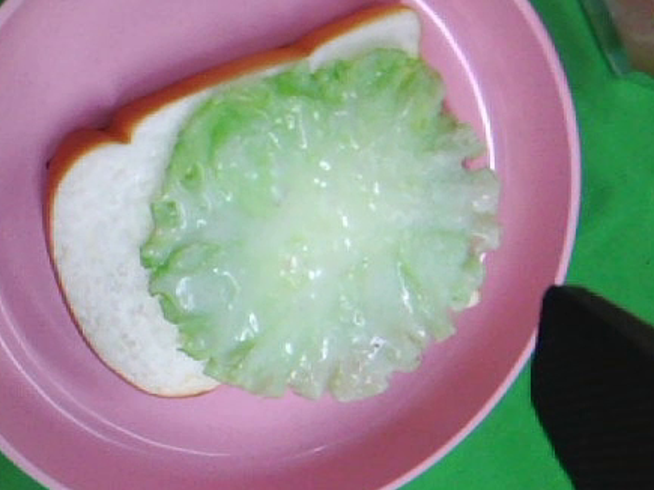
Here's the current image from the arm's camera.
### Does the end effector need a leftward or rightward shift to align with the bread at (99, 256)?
Left

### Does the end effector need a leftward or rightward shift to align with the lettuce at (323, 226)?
Right

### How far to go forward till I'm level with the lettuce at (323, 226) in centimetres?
11 centimeters

